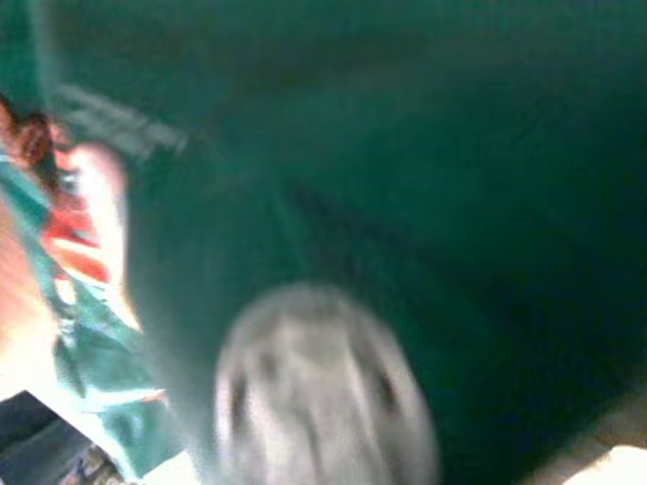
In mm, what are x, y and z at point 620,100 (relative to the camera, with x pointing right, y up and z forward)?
(69, 33, 98)

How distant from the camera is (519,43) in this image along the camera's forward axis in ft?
0.34

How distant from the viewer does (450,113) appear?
0.391 ft

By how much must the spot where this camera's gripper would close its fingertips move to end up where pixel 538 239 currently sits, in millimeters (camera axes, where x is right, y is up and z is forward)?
(56, 35, 23)

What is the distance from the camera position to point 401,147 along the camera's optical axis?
0.426 ft

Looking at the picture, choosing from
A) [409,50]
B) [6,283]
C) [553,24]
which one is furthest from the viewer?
[6,283]

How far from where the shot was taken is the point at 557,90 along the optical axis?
104mm

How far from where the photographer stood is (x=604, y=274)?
114 mm

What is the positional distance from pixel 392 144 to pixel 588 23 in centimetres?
5.6

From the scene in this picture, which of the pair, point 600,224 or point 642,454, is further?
point 642,454

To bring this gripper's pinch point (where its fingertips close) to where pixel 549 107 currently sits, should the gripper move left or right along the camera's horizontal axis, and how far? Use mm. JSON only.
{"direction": "right", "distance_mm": 53}

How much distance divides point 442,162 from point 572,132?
3.4cm

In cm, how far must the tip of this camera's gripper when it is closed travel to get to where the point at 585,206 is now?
7.9

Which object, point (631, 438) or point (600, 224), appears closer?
point (600, 224)

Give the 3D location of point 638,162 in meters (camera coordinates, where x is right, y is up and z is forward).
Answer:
(0.075, 0.019, 0.101)

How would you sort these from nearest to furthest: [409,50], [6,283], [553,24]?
[553,24] < [409,50] < [6,283]

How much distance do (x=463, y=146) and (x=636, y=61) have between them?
0.141 ft

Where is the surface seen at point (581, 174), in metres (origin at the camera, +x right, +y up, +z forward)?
(0.066, 0.017, 0.108)

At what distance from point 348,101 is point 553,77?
0.190 ft

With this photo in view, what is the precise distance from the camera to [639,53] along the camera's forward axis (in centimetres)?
9.3

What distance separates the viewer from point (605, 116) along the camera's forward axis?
10.1cm

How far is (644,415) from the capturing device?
5.05 inches

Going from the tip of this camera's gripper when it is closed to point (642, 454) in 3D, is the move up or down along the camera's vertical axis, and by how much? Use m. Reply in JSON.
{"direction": "down", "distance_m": 0.033}

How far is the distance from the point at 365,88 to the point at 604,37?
62mm

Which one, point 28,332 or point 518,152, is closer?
point 518,152

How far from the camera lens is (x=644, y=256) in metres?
0.11
